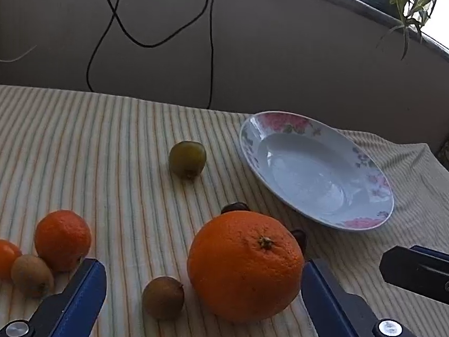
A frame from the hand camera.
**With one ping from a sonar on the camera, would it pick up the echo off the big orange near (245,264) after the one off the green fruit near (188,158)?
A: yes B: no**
B

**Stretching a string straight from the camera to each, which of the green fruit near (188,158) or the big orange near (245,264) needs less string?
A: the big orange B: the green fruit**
A

